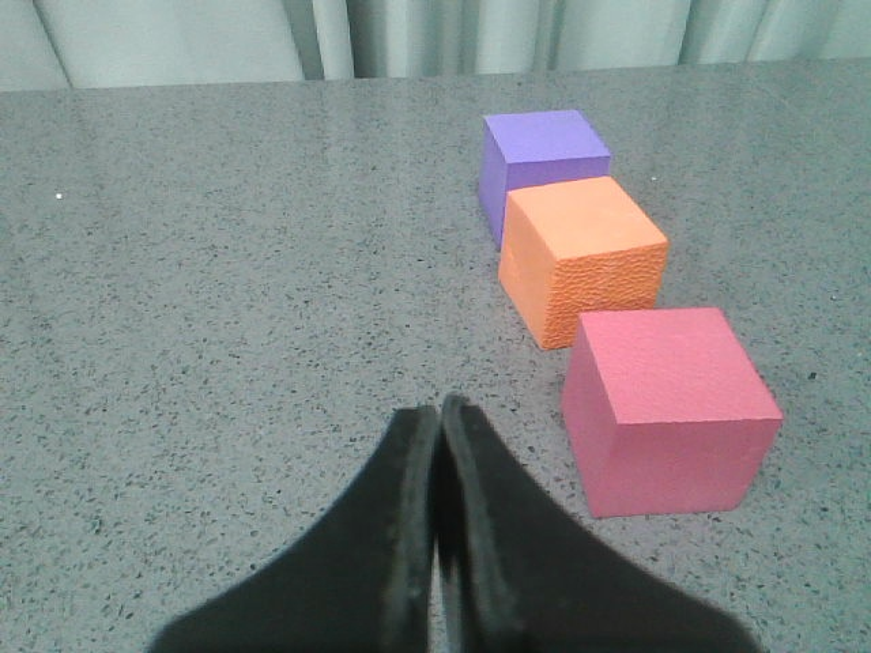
From the image, the width of the dusty pink-red foam cube is estimated at 8.5 cm.
The dusty pink-red foam cube lies at roughly 23.4 cm from the camera.
